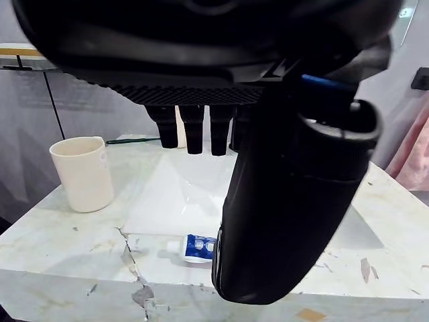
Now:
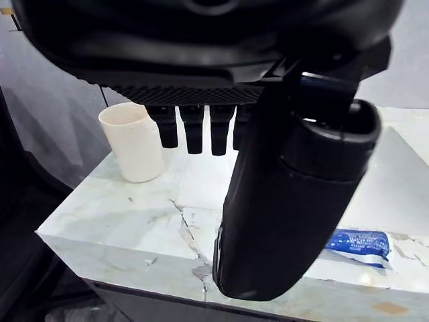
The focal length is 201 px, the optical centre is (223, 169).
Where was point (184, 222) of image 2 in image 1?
[128, 248]
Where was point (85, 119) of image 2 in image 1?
[38, 154]
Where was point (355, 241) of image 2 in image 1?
hidden
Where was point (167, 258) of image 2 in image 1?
[107, 283]
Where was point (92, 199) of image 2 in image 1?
[34, 230]
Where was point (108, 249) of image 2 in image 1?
[46, 279]
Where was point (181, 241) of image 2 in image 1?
[122, 265]
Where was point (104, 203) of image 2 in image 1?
[47, 234]
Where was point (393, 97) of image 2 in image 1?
hidden
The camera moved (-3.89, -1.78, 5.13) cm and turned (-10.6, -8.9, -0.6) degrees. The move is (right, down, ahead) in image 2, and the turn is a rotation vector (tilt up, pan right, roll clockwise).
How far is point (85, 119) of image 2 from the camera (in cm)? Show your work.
Match in image 1: (38, 154)
Lens distortion: small
Corrected for the turn = (38, 154) rotated by (10.6, 8.9, 0.6) degrees = (85, 118)
Disparity in y = 118 - 119 = -1 px, too small to triangulate
Depth ≈ 73.4 cm
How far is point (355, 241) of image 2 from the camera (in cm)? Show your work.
Match in image 1: hidden, so can't triangulate
Depth ≈ 23.0 cm
